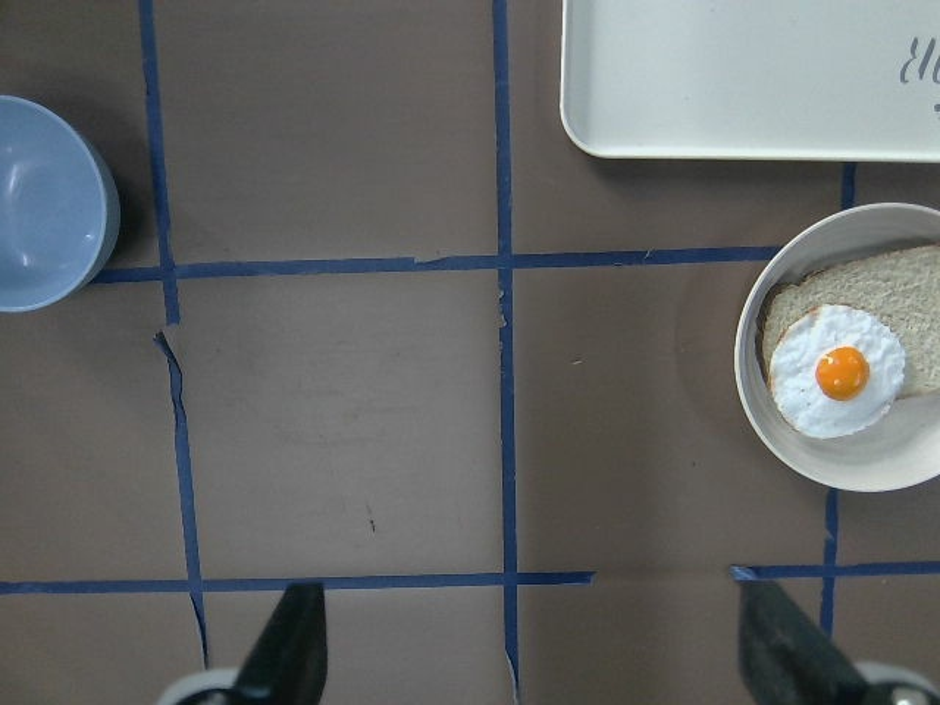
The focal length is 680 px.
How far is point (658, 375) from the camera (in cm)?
49.3
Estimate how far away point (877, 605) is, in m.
0.52
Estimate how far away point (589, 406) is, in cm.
49.7
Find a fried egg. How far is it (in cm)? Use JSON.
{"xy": [837, 360], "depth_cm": 45.7}
